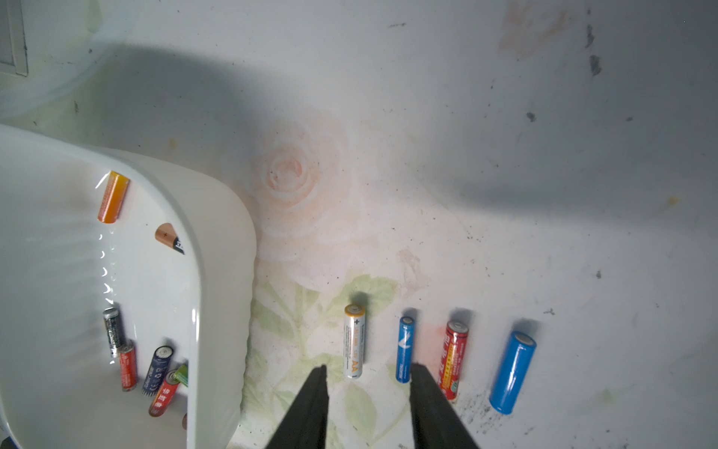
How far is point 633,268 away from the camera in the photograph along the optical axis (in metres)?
0.14

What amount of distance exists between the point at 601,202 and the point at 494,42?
9.8 cm

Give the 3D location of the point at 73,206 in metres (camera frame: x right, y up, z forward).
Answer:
(-0.219, 0.017, 0.192)

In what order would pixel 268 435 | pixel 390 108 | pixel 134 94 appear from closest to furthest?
pixel 268 435 → pixel 390 108 → pixel 134 94

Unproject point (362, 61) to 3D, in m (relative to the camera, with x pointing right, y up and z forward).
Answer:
(0.001, 0.091, 0.145)

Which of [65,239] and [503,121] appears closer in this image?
[503,121]

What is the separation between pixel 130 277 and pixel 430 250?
0.824ft

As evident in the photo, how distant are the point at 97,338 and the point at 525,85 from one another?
377 millimetres

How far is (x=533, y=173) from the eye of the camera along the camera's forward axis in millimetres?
140

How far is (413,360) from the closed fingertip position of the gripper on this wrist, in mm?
99

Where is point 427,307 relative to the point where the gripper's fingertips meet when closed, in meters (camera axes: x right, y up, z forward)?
(0.045, 0.002, 0.074)

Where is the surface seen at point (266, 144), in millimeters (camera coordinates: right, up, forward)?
(-63, 53, 167)

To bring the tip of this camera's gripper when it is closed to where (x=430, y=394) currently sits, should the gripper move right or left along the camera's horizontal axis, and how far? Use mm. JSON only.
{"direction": "right", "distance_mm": 20}

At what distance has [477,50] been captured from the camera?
0.13 meters

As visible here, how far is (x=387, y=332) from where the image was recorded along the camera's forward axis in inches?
7.08

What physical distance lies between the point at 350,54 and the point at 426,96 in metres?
0.05

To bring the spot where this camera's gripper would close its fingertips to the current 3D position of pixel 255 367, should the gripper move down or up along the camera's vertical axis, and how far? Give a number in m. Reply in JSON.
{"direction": "down", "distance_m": 0.056}

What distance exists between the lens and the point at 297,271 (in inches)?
7.23

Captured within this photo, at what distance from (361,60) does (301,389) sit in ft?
0.50

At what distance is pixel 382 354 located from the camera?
18.5cm

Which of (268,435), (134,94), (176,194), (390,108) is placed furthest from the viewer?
(134,94)

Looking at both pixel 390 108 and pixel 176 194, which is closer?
pixel 176 194

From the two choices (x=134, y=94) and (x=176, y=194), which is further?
(x=134, y=94)

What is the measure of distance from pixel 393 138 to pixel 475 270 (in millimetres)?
91

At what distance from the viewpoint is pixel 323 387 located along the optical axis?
0.08 metres

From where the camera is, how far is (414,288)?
0.17m

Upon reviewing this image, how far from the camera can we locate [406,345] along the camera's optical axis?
0.17m
